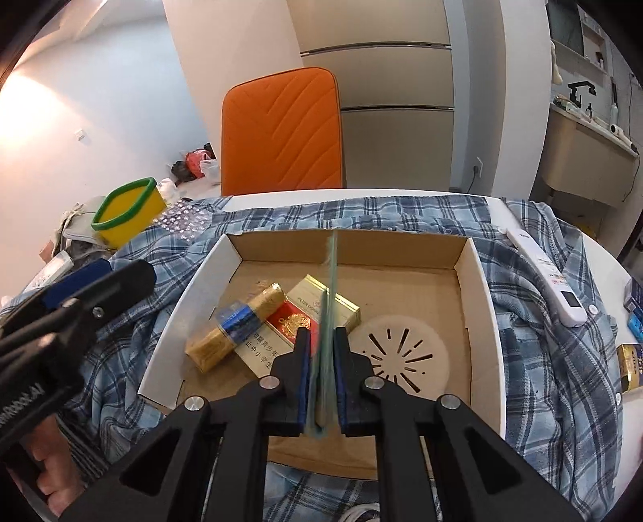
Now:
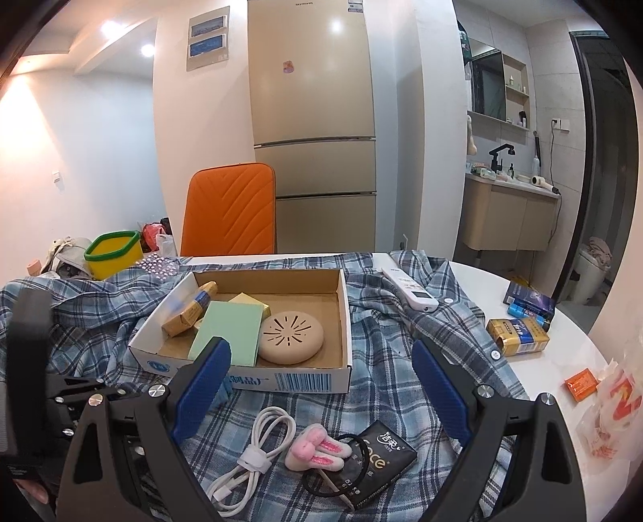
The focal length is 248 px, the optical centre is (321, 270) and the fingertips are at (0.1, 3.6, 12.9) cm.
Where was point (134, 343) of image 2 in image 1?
[145, 389]
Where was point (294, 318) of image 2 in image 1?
[403, 334]
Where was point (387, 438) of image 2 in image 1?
out of view
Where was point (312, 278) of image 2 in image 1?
[421, 247]
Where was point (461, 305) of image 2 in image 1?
[604, 320]
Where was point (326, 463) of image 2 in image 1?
out of view
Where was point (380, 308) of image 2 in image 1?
[519, 311]
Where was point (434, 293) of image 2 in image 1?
[574, 289]
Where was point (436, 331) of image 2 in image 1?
[587, 373]
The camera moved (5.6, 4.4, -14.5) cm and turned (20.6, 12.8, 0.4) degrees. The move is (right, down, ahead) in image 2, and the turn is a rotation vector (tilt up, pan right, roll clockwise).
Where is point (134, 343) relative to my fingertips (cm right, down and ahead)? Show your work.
Same point in image 1: (145, 389)
Lens distortion: too large to triangulate
Depth by eye ~ 21.1 cm
Right of the camera ~ -21.1 cm
Down from the camera ~ 8.3 cm
Offset = (right, down, depth) - fingertips = (-21.1, 8.3, 21.1) - (0.1, 3.6, 12.9) = (-21.2, 4.7, 8.2) cm
If I closed now, would that point be between the fingertips? no
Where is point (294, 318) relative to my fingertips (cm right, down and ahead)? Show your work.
Same point in image 1: (403, 334)
Lens distortion: small
With the camera's turn undone = (403, 334) rotated by (-20.6, -12.8, -0.4) degrees = (354, 437)
Parallax in y = 437 - 318 = 119 px
Pixels from centre = 437 - 270 = 167 px
Depth = (focal length * move down - pixels from centre * move ahead) / parallax = (248 * 4.4 - 167 * (-14.5)) / 119 = (1091.2 - (-2421.5)) / 119 = 3512.7 / 119 = 29.5 cm
Right of the camera = (x - centre x) * depth / focal length = (294 - 321) * 29.5 / 248 = -3.2 cm
Down from the camera = (y - centre y) * depth / focal length = (318 - 270) * 29.5 / 248 = 5.7 cm
Offset = (right, down, depth) - fingertips = (-3.2, 5.7, 29.5) - (0.1, 3.6, 12.9) = (-3.3, 2.1, 16.6) cm
If I closed now, would that point be between the fingertips? no
